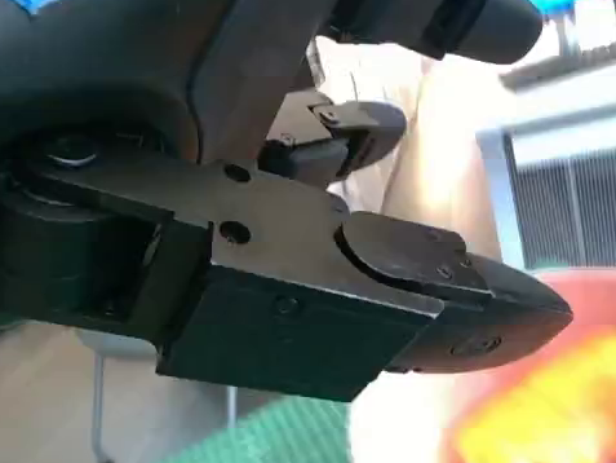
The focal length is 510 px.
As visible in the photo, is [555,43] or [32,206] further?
[555,43]

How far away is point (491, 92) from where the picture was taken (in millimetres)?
995

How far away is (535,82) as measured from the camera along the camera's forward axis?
3.265 feet

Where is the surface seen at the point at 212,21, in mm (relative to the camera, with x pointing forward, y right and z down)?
(62, -12, -26)

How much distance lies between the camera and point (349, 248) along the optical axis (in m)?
0.07

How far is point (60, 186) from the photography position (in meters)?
0.06

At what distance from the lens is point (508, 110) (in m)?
0.91

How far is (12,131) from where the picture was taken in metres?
0.05

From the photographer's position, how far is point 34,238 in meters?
0.06

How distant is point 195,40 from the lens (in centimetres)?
6.2

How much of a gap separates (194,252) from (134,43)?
0.03 meters

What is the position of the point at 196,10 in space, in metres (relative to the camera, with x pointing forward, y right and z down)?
(0.060, -0.013, -0.026)

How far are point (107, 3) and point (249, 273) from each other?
33 millimetres

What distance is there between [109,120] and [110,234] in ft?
0.05

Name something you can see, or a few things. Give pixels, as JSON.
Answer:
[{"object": "blurred bread", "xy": [564, 422]}]
